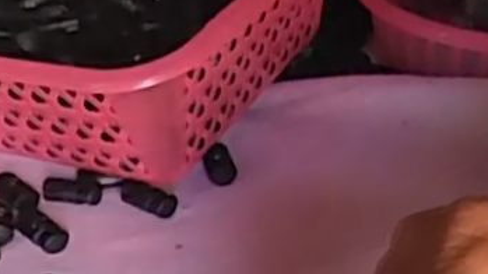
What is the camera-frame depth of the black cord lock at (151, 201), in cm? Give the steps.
Edges: (119, 185), (176, 209)
Real size across the line of sight ~ 3.0 cm
Apparent size = sqrt((176 - 119)**2 + (209 - 185)**2) = 62 px
Focal length ~ 870 px
Distance = focal length * real size / apparent size = 870 * 3.0 / 62 = 42.1 cm
